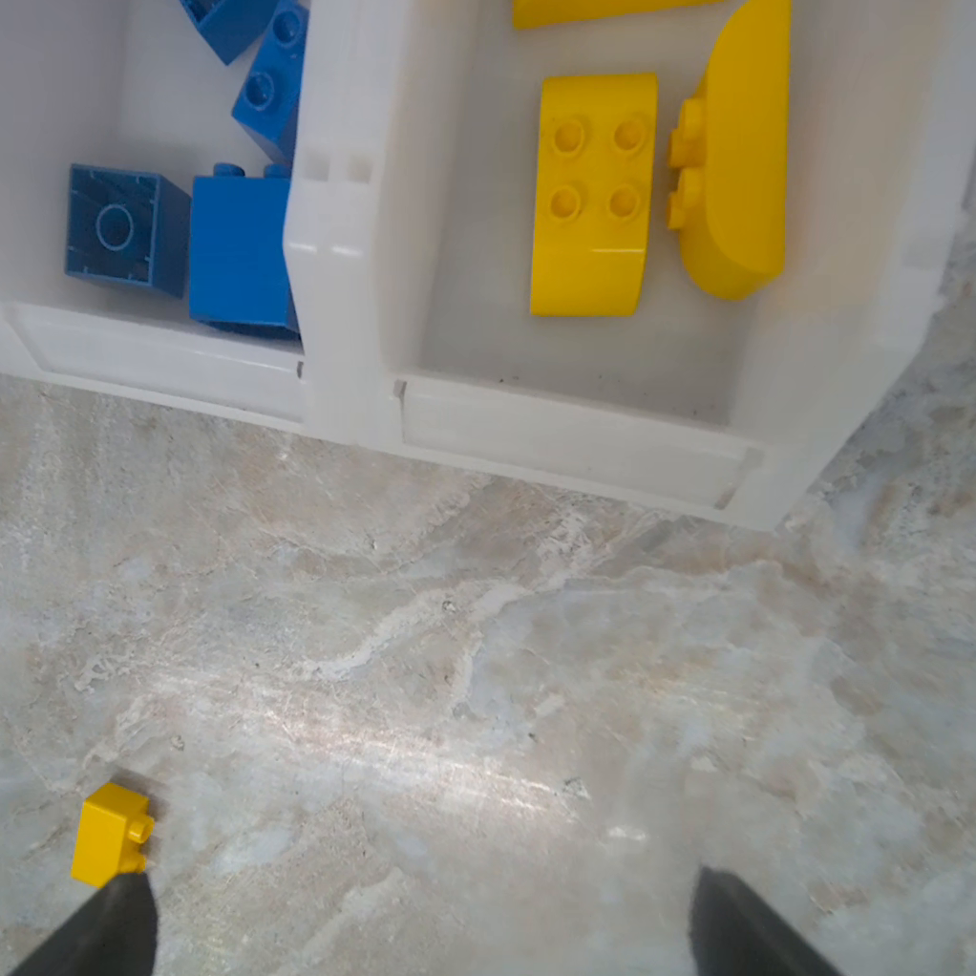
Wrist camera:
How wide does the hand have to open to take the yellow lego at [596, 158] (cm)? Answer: approx. 3.1 cm
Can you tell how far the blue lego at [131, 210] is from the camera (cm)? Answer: approx. 20.5 cm
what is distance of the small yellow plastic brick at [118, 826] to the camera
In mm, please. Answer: approx. 244 mm
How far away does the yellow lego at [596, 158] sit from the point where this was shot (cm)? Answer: approx. 17.9 cm
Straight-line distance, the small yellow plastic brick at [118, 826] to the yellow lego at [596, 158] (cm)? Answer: approx. 26.8 cm
